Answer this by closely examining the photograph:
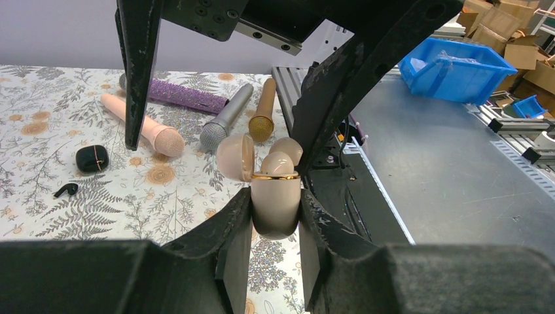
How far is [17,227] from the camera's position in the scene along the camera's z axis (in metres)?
0.36

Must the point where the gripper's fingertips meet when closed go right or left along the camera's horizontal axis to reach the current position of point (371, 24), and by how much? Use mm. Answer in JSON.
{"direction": "right", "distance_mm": 48}

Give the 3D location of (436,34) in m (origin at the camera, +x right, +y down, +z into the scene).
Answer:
(0.683, -0.543, 1.209)

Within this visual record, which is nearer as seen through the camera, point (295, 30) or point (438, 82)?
point (295, 30)

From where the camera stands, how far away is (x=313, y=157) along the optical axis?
0.16m

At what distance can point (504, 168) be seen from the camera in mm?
584

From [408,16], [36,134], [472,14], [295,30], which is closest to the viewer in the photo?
[408,16]

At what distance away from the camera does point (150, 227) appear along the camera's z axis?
38.8 cm

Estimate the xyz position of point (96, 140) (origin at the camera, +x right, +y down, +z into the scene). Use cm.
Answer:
(-32.8, -3.5, 50.2)

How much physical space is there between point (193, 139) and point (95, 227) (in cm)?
22.2

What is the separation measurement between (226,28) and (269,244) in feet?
0.99

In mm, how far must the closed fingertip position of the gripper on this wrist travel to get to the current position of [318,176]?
356

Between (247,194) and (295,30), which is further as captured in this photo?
(295,30)

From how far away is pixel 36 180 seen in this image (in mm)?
422

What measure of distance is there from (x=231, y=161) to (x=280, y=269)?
0.937ft

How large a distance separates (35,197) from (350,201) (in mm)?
474

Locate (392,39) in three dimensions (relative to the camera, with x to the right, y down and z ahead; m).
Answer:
(0.052, -0.056, 0.129)

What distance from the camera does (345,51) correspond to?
0.502ft

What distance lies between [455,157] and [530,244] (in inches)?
8.10

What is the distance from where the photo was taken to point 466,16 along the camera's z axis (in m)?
3.07

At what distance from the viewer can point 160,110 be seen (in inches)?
23.26

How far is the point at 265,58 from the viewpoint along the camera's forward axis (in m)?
0.79

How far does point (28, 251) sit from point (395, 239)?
1.468 ft

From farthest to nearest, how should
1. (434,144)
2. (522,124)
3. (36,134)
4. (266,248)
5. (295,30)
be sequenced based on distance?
1. (522,124)
2. (434,144)
3. (36,134)
4. (266,248)
5. (295,30)

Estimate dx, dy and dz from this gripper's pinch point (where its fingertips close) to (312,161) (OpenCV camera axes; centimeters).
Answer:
(2.2, -1.8, 1.4)

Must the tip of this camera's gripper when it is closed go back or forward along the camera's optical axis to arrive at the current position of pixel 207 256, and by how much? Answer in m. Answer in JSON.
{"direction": "back", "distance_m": 0.090}

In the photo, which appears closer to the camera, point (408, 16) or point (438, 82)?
point (408, 16)
